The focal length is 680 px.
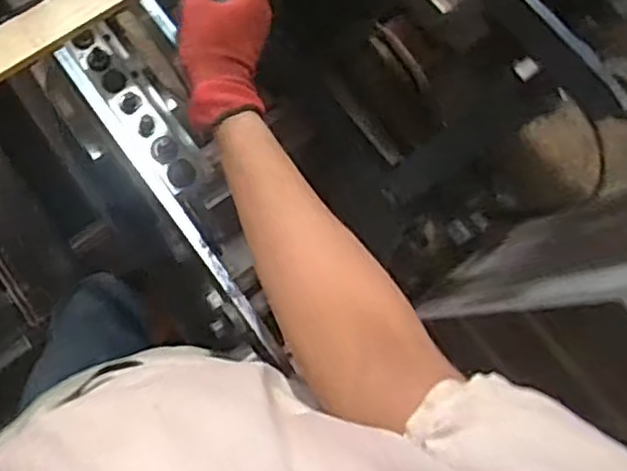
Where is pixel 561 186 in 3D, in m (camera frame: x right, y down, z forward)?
(0.497, -0.118, 1.578)

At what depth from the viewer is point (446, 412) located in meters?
0.42

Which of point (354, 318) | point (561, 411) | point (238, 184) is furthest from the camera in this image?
point (238, 184)

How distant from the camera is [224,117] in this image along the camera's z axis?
1.747 ft

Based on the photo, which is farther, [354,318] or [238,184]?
[238,184]

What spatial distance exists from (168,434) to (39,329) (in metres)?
0.77

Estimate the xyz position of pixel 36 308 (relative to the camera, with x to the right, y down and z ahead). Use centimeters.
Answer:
(-45.6, 12.1, 108.6)

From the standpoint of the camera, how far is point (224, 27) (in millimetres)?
537

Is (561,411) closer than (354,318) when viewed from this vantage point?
Yes

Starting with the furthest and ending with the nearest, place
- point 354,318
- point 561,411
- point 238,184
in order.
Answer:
point 238,184 → point 354,318 → point 561,411

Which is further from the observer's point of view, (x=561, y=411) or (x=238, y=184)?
(x=238, y=184)

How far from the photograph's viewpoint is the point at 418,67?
3.689 ft

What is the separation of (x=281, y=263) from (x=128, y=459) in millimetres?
178

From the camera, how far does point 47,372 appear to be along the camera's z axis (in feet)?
2.42

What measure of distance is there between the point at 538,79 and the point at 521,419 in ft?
1.52

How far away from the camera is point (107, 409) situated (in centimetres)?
44.5

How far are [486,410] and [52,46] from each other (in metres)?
0.43

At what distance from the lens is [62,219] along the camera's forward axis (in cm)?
114.9

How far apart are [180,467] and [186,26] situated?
1.096 feet

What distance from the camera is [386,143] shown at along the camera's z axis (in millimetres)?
1126

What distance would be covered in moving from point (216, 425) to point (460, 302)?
94.3 cm

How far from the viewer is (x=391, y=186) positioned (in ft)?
4.03

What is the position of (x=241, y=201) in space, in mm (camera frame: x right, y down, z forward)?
(-59, -28, 538)
